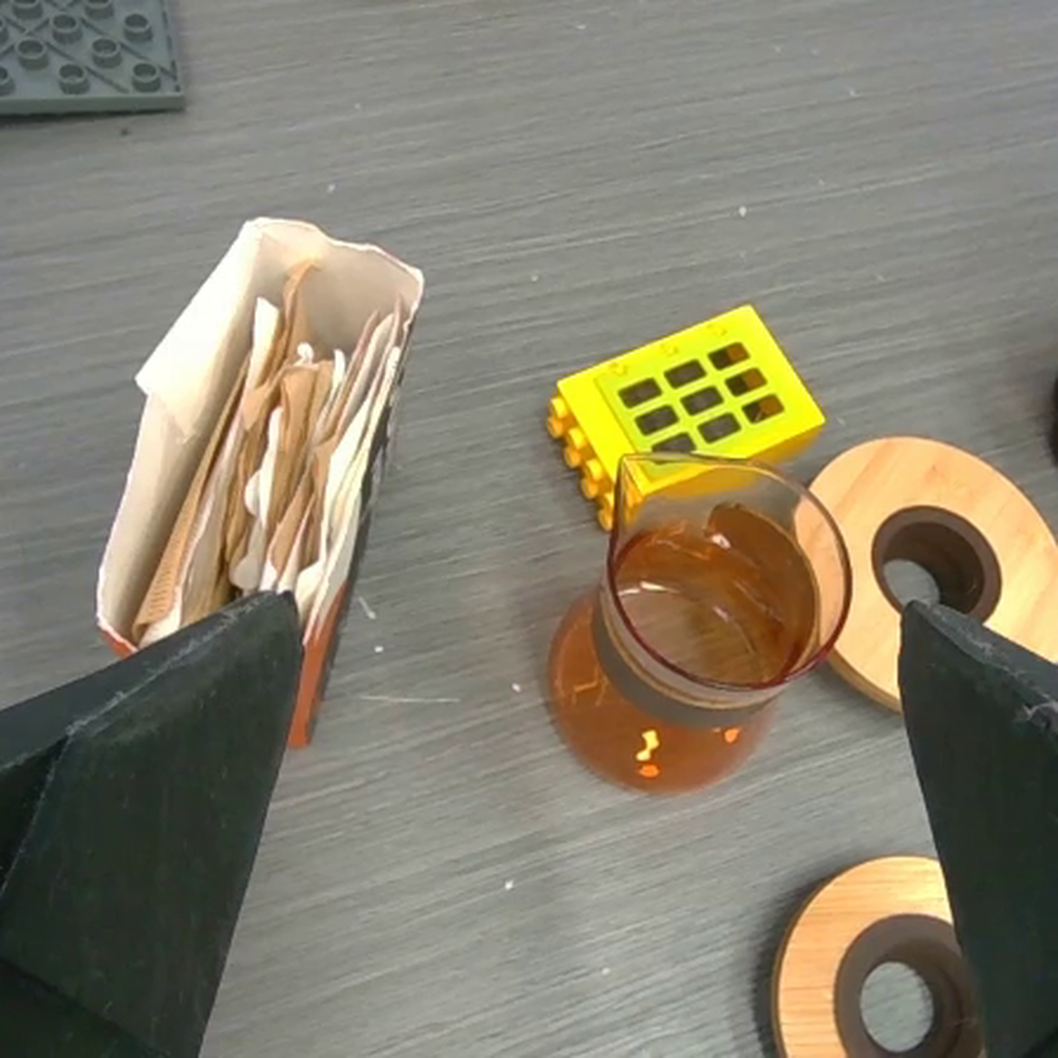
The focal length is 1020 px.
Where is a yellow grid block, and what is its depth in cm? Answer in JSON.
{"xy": [700, 395], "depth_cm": 43.1}
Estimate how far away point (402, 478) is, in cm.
43.3
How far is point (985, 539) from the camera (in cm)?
42.4
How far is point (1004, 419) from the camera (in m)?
0.483
